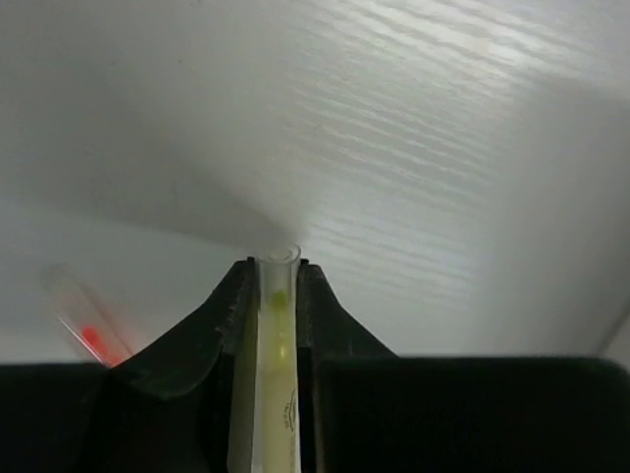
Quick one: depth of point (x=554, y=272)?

18.0 cm

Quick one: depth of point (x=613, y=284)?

18.7 cm

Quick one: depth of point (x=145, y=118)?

13.6 cm

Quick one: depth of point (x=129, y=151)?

13.9 cm

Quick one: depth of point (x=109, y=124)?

13.5 cm

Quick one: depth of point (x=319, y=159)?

14.8 cm

